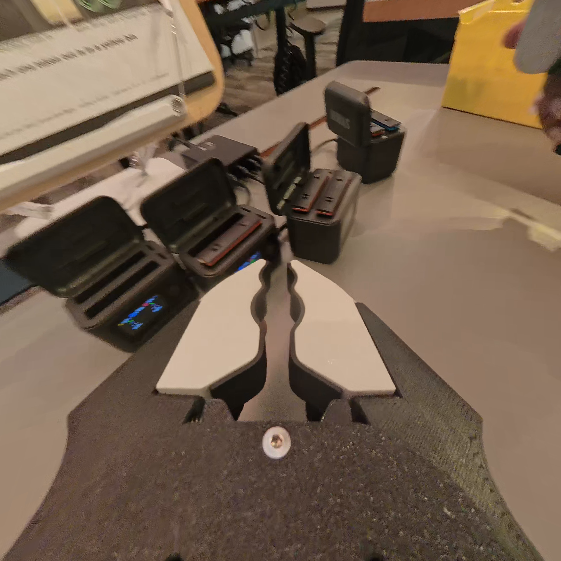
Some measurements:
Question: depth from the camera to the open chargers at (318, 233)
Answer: Around 19.0 cm.

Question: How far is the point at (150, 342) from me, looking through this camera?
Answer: 7.6 cm from the camera.

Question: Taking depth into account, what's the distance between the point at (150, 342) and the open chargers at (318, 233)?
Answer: The distance is about 14.7 cm.

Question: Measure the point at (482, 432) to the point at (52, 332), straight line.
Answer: The distance is about 33.2 cm.

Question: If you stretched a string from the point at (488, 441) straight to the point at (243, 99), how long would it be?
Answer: ~339.0 cm

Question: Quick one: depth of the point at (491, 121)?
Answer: That's 32.7 cm.

